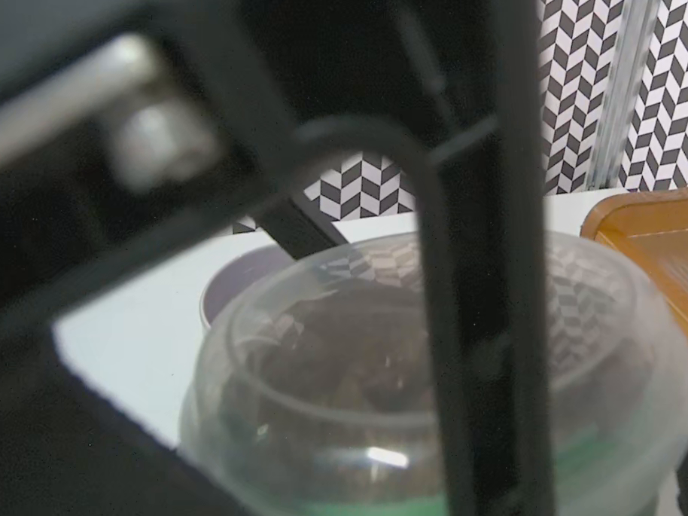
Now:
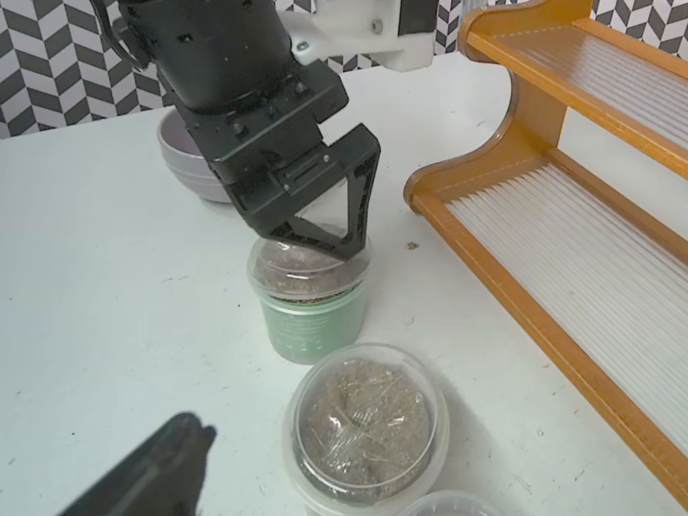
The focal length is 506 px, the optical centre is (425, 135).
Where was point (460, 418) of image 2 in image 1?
out of view
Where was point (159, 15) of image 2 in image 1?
moved
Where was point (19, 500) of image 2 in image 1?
out of view
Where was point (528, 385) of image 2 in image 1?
out of view
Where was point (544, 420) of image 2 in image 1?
out of view
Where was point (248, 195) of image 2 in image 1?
moved
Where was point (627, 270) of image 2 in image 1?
out of view
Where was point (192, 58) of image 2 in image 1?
moved
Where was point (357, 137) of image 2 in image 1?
moved
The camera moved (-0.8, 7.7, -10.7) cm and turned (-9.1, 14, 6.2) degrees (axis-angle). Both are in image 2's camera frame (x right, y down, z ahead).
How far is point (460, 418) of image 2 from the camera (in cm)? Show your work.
Same point in image 1: out of view, so can't triangulate
Depth by eye ≈ 30.7 cm
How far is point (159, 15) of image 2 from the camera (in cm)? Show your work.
Same point in image 1: it moved, so can't triangulate
Depth by eye ≈ 20.4 cm
